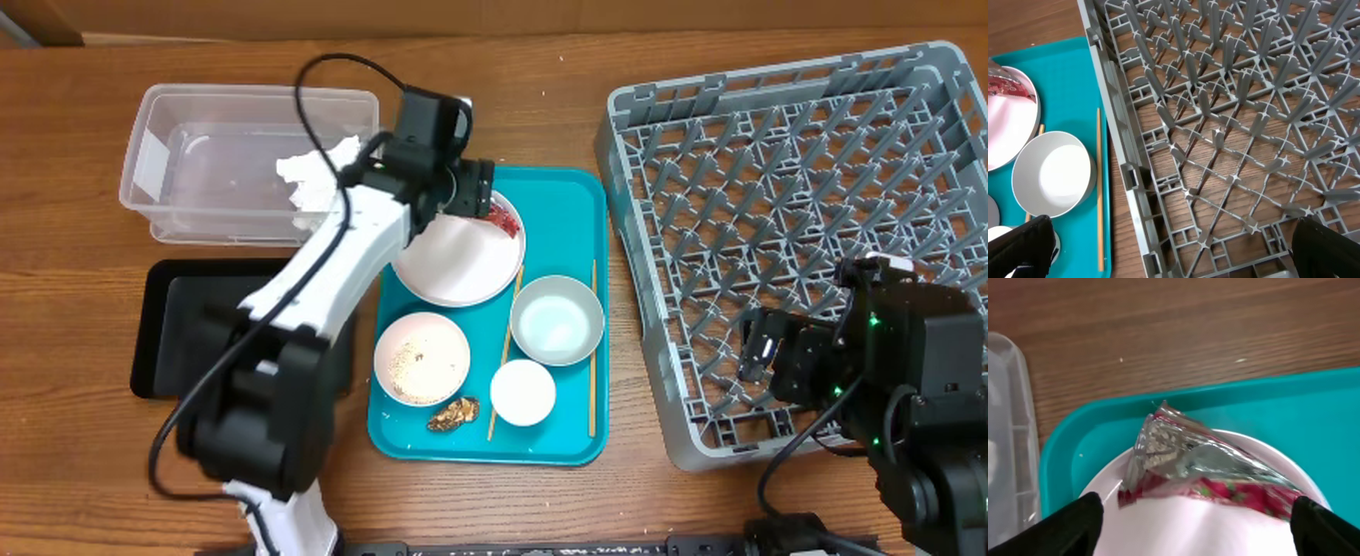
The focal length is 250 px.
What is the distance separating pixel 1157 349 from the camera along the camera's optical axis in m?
0.200

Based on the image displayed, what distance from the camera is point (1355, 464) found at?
0.182m

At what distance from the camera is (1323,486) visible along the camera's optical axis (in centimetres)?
18.1

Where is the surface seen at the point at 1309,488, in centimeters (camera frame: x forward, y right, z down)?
(15.9, 9.1, 4.8)

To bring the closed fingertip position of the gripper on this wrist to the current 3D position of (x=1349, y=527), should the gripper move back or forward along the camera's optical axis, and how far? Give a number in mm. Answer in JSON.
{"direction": "back", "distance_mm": 31}

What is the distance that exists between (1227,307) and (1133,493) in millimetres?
161

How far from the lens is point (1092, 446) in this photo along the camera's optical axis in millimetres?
192

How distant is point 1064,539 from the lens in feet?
0.238

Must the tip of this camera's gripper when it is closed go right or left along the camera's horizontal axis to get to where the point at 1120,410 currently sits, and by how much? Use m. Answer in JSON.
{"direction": "left", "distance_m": 0.046}

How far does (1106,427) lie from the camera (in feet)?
0.627

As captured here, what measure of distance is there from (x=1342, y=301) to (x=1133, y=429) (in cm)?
20.6

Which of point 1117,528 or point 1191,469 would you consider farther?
point 1117,528

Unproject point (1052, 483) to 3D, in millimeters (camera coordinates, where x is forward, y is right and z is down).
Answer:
(177, -81, 45)

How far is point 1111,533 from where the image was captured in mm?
174

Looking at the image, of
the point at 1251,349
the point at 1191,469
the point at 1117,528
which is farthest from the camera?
the point at 1251,349

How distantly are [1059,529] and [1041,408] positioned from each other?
0.484 ft

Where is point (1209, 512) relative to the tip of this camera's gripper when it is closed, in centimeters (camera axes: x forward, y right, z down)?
(8.2, 1.7, 3.4)

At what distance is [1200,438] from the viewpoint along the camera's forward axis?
155 millimetres

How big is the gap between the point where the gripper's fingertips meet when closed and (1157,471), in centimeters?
6.3

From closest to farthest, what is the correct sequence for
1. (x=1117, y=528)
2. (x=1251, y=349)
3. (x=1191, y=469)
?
(x=1191, y=469) < (x=1117, y=528) < (x=1251, y=349)

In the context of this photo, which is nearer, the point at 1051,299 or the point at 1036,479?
the point at 1036,479

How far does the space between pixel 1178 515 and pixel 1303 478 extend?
3.52 inches

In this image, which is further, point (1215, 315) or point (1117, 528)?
point (1215, 315)

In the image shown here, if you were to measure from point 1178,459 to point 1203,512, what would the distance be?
5.1cm

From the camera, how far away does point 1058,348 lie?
202 mm

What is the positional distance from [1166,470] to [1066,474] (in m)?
0.078

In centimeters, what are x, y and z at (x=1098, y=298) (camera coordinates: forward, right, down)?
(20.7, -6.0, -9.5)
